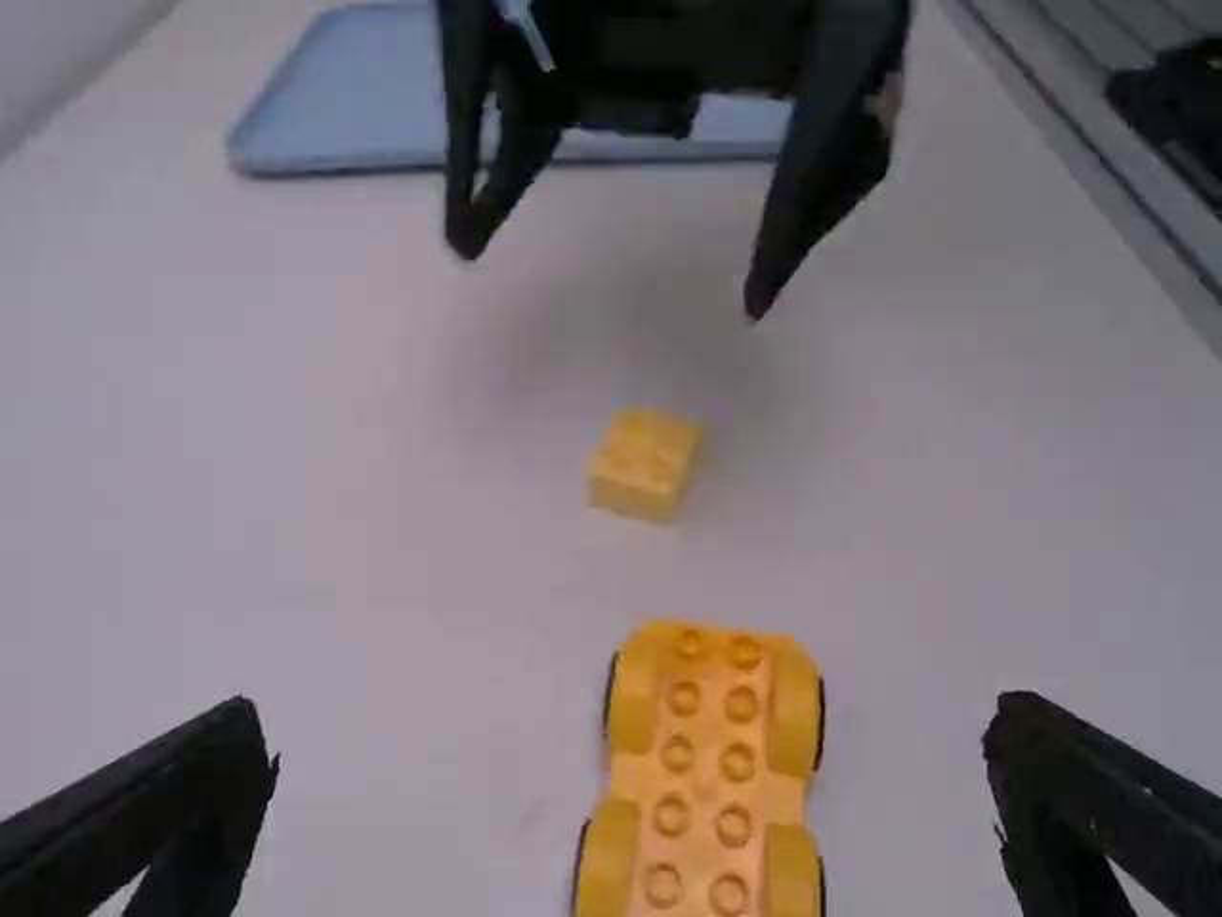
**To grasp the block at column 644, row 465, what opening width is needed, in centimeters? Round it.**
4 centimeters.

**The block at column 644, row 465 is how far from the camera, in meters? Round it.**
0.27 meters.

